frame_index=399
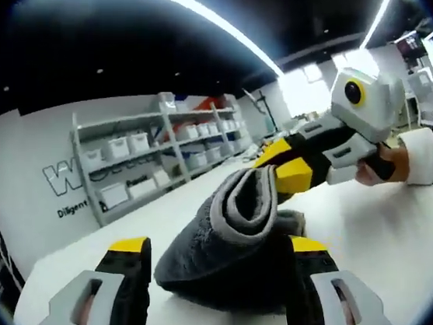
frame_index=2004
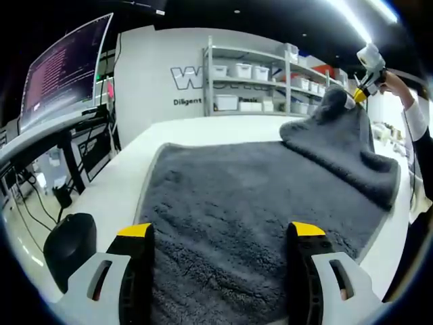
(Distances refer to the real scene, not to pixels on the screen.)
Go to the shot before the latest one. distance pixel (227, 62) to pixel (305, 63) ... 9 feet
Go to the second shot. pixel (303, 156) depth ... 1 foot
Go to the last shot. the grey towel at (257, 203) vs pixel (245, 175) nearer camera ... the grey towel at (257, 203)
